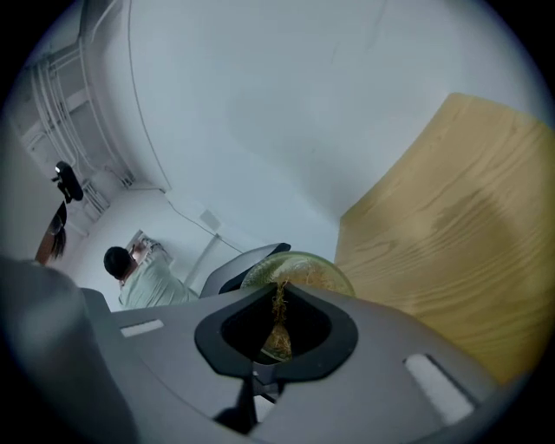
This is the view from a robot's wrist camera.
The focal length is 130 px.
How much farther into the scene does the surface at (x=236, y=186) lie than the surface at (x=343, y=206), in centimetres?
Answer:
Approx. 16.0 centimeters
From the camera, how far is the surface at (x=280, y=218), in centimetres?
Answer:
Approx. 74.6 centimeters
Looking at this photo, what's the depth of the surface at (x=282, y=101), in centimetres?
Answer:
Approx. 30.9 centimeters
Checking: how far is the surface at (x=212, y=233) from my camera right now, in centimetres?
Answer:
Approx. 105.8 centimeters
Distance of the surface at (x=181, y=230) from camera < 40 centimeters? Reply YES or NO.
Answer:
NO
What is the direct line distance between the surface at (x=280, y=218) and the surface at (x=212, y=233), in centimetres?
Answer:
Approx. 67.8 centimeters
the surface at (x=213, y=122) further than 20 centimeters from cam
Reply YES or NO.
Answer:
YES
